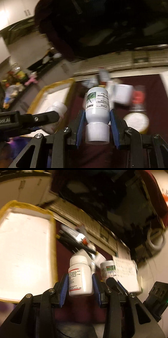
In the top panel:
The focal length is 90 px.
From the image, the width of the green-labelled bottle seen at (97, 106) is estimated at 3.1 cm.
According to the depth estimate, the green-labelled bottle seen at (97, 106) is 11.8 cm from the camera.
